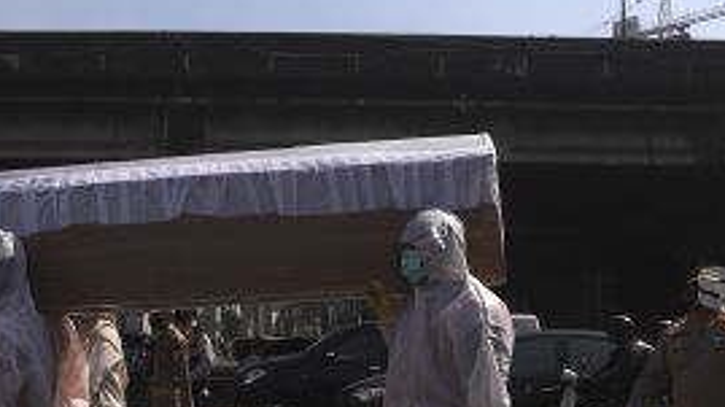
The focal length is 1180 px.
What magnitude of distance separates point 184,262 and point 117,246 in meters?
0.57

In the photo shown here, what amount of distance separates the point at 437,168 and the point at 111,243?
1636mm

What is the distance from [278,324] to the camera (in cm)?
7702

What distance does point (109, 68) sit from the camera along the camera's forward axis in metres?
24.9

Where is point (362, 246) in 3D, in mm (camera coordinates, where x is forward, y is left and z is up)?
(6280, 4, -229)

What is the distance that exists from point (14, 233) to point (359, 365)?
13.2m

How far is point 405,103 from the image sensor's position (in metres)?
26.1

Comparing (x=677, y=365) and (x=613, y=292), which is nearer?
(x=677, y=365)

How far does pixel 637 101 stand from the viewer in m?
26.8

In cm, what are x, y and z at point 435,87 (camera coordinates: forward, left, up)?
(2598, -153, 248)

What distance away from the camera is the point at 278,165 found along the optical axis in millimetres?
5611

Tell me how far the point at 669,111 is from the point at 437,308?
23206 mm

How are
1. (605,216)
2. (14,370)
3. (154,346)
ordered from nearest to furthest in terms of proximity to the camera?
(14,370), (154,346), (605,216)

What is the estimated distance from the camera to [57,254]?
576 cm

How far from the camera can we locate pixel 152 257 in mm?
6057

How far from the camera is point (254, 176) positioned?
559 centimetres

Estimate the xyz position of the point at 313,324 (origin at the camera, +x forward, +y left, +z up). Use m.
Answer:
(76.99, 3.19, -7.91)

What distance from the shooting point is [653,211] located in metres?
34.6

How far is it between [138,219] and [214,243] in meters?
0.70

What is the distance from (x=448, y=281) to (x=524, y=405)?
1042 centimetres

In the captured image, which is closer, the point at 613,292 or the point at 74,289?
the point at 74,289

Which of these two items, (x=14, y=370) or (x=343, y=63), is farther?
(x=343, y=63)

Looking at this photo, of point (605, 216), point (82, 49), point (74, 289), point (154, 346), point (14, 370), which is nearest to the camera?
point (14, 370)
